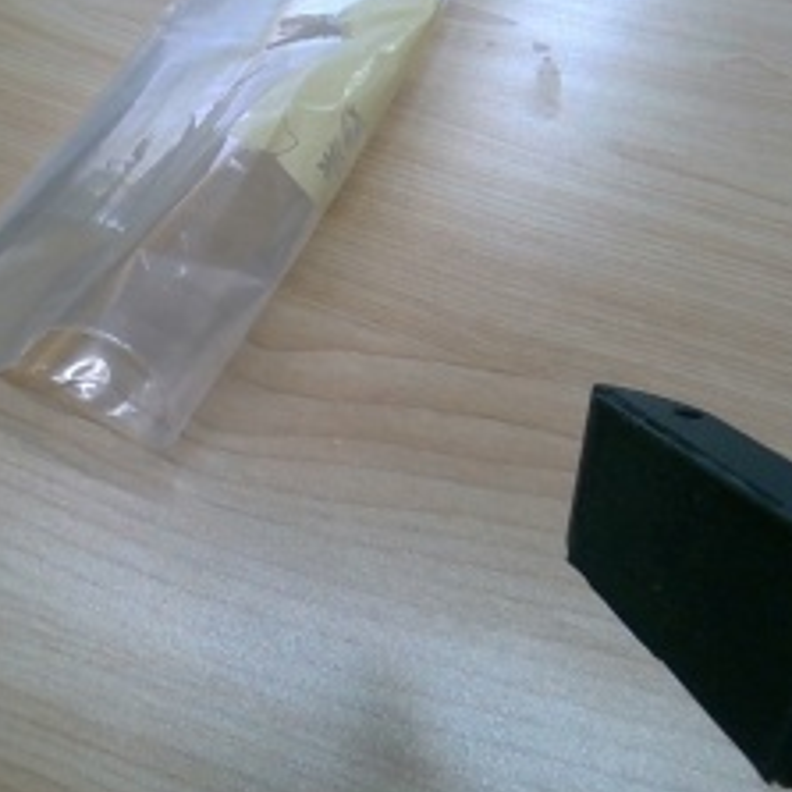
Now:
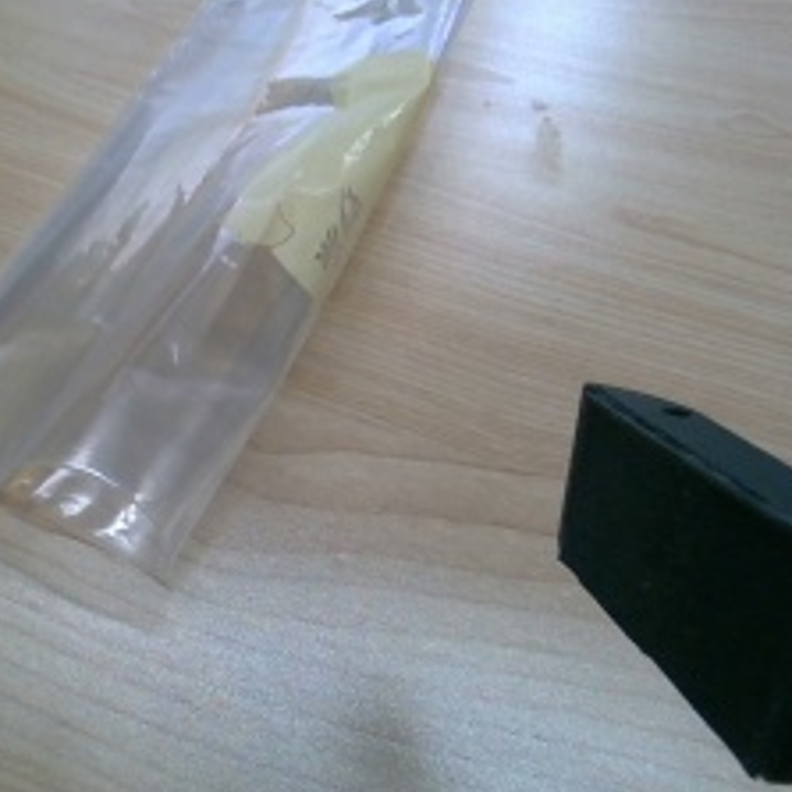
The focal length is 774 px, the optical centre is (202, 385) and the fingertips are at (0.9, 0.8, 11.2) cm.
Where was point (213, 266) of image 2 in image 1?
[221, 167]
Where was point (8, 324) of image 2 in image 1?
[29, 230]
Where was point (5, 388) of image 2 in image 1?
[24, 283]
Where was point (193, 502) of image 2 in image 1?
[196, 389]
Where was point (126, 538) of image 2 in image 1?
[135, 419]
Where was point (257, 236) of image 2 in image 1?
[263, 143]
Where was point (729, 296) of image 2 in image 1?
[714, 221]
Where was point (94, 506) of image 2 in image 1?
[105, 391]
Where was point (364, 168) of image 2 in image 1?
[365, 92]
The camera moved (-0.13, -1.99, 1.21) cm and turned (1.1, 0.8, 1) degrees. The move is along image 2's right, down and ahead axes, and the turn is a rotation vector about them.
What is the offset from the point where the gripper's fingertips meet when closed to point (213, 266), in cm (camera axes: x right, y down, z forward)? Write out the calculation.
Same point in image 1: (221, 167)
Lens distortion: small
With the camera's turn undone = (221, 167) rotated by (-1.1, -0.8, -1) degrees = (206, 183)
Shift in y = 183 − 266 = -83 px
Pixels from centre = 183 − 385 = -202 px
Depth = (focal length × move down − pixels from centre × move ahead) ÷ shift = (774 × (-1.99) − (-202) × 1.21) ÷ (-83) = (-1540.26 − (-244.42)) ÷ (-83) = -1295.84 ÷ (-83) = 15.6 cm
Right of the camera = (x − centre x) × depth ÷ focal length = (213 − 202) × 15.6 ÷ 774 = 0.2 cm
Down from the camera = (y − centre y) × depth ÷ focal length = (266 − 385) × 15.6 ÷ 774 = -2.4 cm
Offset = (right, down, depth) − fingertips = (0.2, -2.4, 15.6) − (0.9, 0.8, 11.2) = (-0.7, -3.2, 4.4) cm
Between the fingers? no
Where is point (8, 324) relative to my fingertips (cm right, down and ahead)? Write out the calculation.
Same point in image 1: (29, 230)
Lens distortion: small
With the camera's turn undone = (29, 230) rotated by (-1.1, -0.8, -1) degrees = (16, 248)
Shift in y = 248 − 324 = -76 px
Pixels from centre = 248 − 385 = -137 px
Depth = (focal length × move down − pixels from centre × move ahead) ÷ shift = (774 × (-1.99) − (-137) × 1.21) ÷ (-76) = (-1540.26 − (-165.77)) ÷ (-76) = -1374.49 ÷ (-76) = 18.1 cm
Right of the camera = (x − centre x) × depth ÷ focal length = (8 − 202) × 18.1 ÷ 774 = -4.5 cm
Down from the camera = (y − centre y) × depth ÷ focal length = (324 − 385) × 18.1 ÷ 774 = -1.4 cm
Offset = (right, down, depth) − fingertips = (-4.5, -1.4, 18.1) − (0.9, 0.8, 11.2) = (-5.4, -2.2, 6.9) cm
Between the fingers? no
